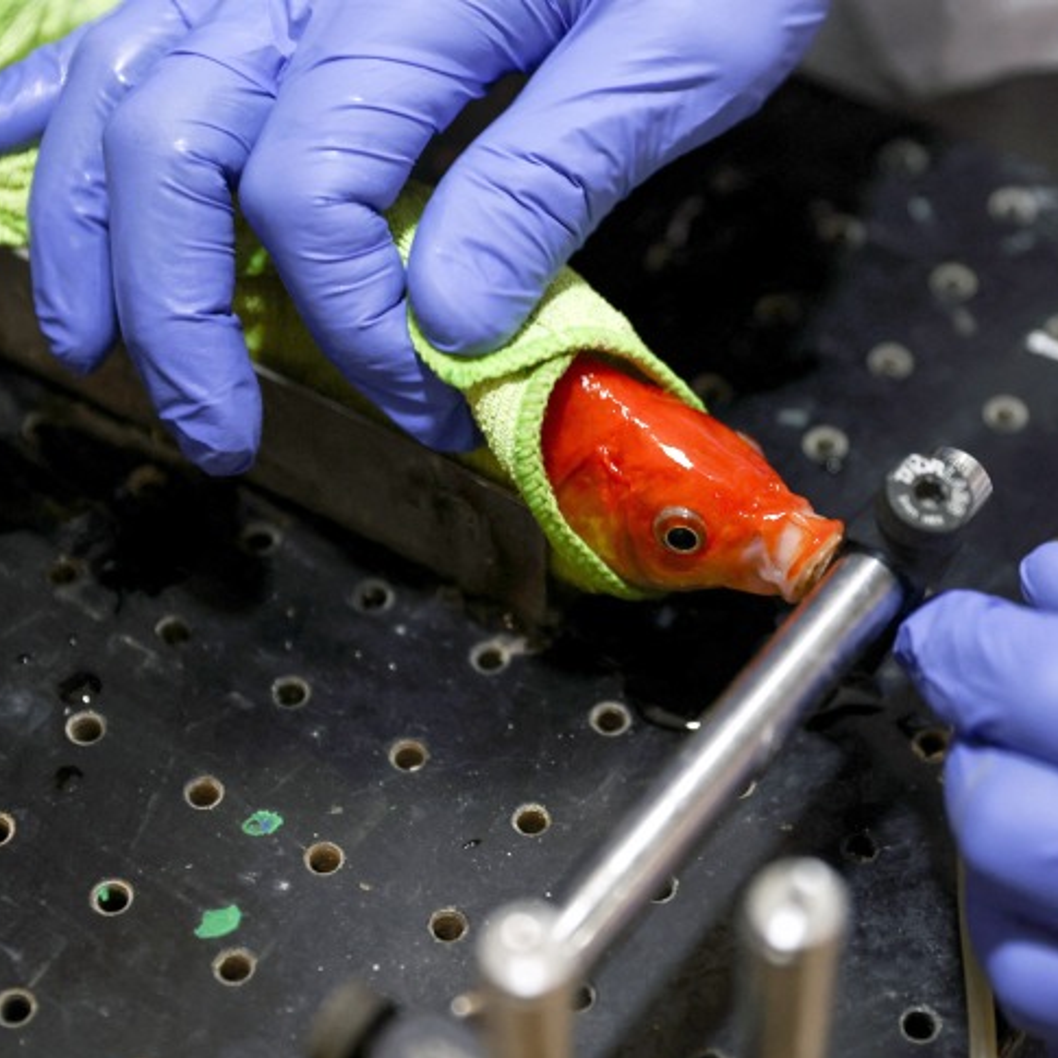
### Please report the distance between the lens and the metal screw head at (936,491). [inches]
18.4

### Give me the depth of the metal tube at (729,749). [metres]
0.445

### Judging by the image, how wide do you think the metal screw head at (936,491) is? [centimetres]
1.7

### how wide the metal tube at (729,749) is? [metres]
0.011

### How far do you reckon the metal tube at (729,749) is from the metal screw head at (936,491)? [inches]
2.3

